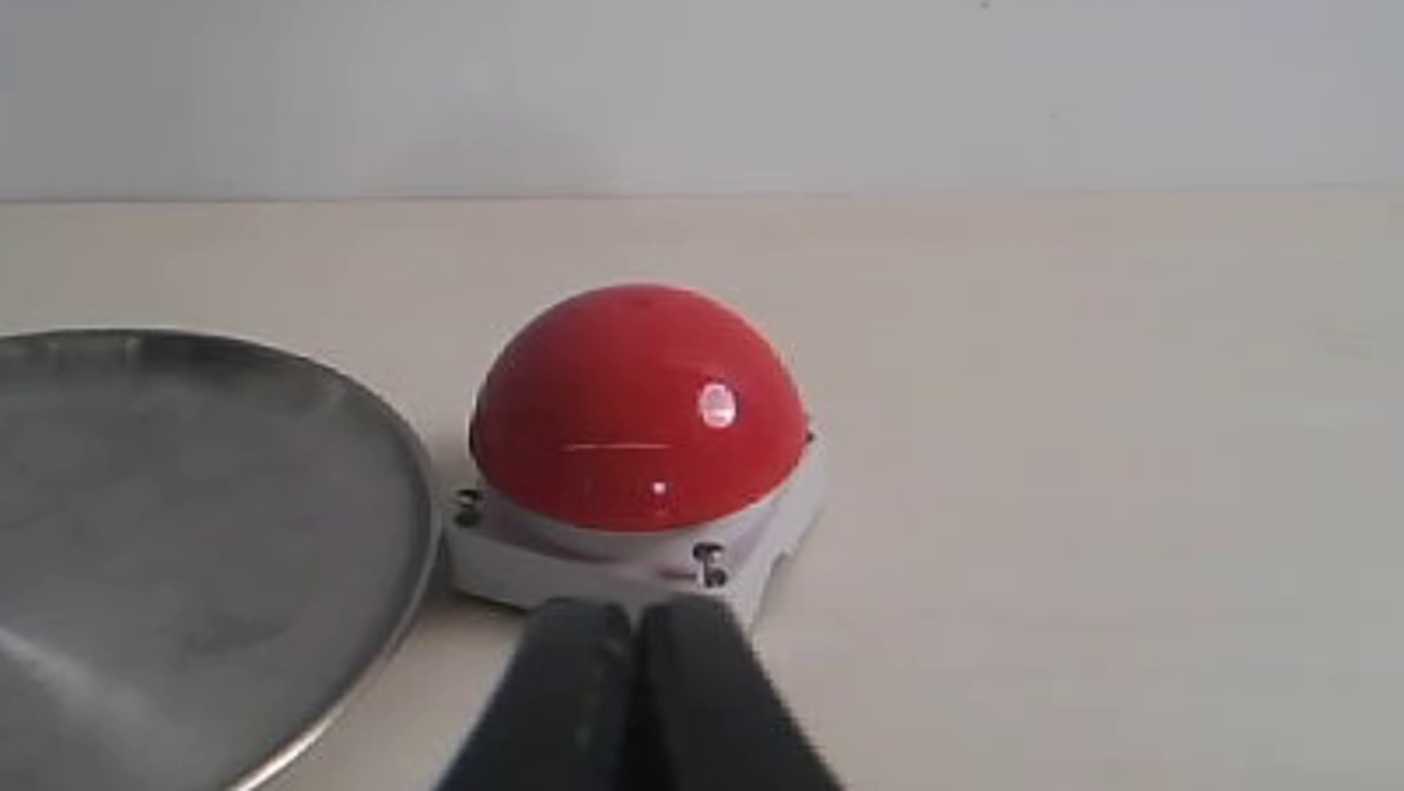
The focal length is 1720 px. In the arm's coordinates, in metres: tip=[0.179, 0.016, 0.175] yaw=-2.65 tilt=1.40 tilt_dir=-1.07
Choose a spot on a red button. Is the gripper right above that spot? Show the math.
Red button: at (635, 411)
Spot straight below the gripper: below the picture
Gap right in the picture ~ -0.003 m
Gap up in the picture ~ 0.280 m
Picture right, in the arm's axes = (cos(yaw), sin(yaw)) = (cos(-2.65), sin(-2.65)) = (-0.882, -0.472)
Picture up, in the arm's axes = (-sin(yaw), cos(yaw)) = (0.472, -0.882)
Move = gap right * picture right + gap up * picture up = -0.003 * (-0.882, -0.472) + 0.280 * (0.472, -0.882) = (0.135, -0.246) m
Target = tip + move = (0.179, 0.016) + (0.135, -0.246) = (0.314, -0.230) m
Distance to move = sqrt(0.135**2 + (-0.246)**2) = 0.281 m
Lined up (within 0.02 m)? 0.281 >= 0.02, so no
